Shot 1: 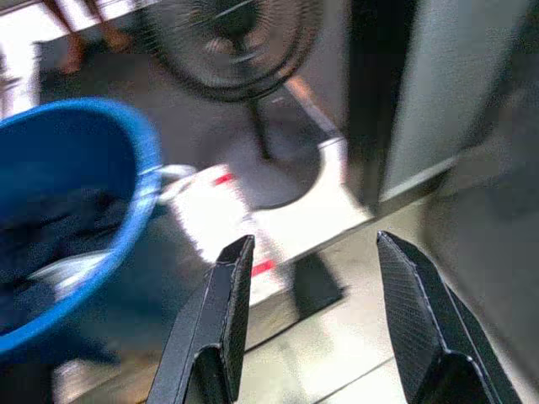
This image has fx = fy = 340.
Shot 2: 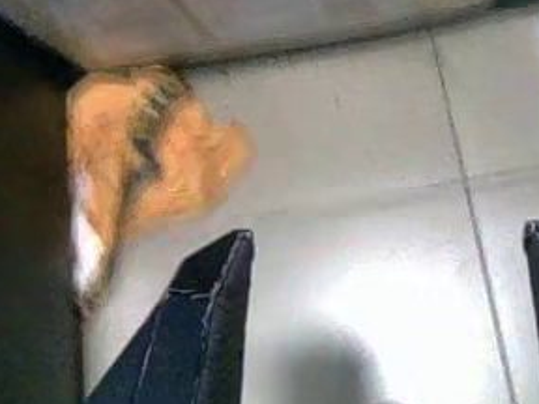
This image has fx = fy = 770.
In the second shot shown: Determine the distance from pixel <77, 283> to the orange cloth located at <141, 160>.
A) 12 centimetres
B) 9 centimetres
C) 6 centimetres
A)
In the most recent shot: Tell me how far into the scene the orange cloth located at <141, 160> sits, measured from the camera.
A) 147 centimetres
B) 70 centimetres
B)
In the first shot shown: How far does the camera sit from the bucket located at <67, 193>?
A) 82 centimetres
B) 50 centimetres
B)
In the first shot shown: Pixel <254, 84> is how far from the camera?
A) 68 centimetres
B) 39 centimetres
A)
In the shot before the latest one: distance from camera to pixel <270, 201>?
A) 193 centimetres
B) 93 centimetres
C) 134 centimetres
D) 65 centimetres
B)
